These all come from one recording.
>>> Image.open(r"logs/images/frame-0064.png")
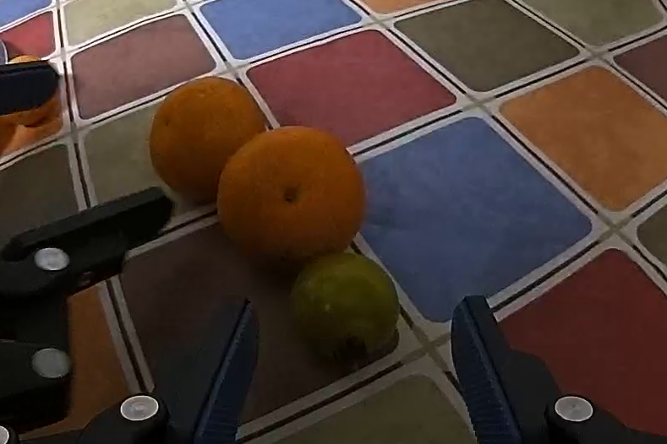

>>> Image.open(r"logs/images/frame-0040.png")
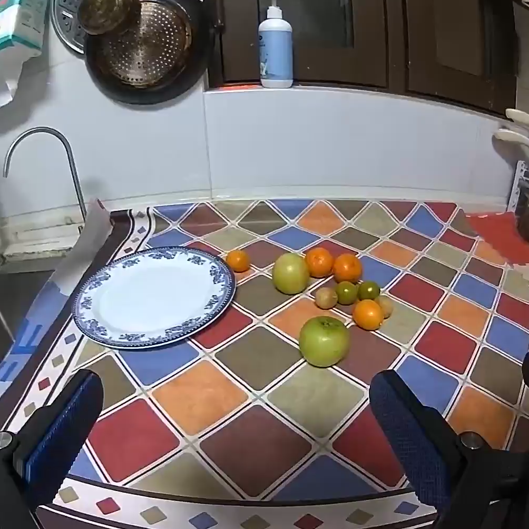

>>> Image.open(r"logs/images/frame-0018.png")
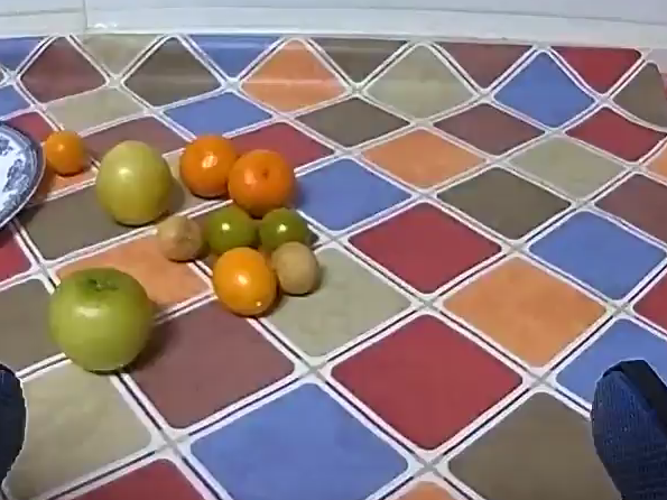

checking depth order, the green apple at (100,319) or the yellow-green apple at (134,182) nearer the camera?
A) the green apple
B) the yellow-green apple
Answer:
A) the green apple
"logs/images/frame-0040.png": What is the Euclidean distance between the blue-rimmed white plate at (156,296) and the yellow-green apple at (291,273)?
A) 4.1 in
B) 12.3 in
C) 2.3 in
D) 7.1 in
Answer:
D) 7.1 in
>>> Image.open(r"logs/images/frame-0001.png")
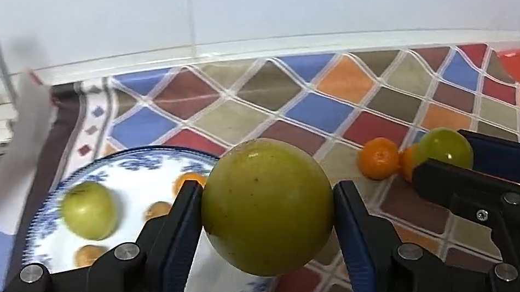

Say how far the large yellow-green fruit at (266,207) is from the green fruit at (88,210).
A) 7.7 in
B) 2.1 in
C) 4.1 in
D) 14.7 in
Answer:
A) 7.7 in
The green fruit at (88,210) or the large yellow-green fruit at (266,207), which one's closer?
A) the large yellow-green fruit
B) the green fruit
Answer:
A) the large yellow-green fruit
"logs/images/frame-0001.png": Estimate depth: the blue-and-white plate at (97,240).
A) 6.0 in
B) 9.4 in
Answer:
B) 9.4 in
